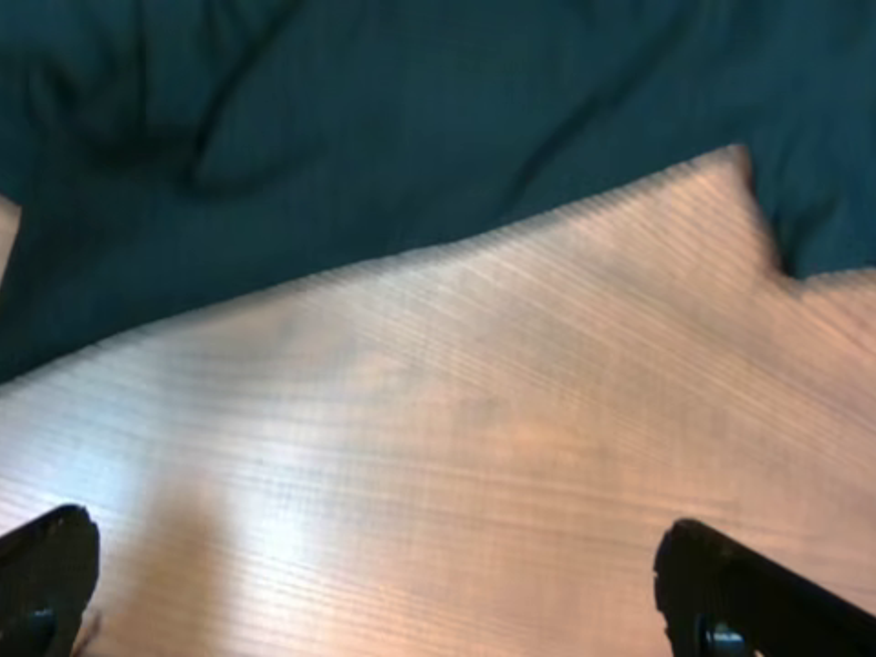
**how do i move the hand so it points straight at the black fabric at (236, 145), left/right and up/down**
2.2 inches left and 1.4 inches up

**How far ahead along the tool axis is the black fabric at (236, 145) from the TCP?**
roughly 6.6 inches

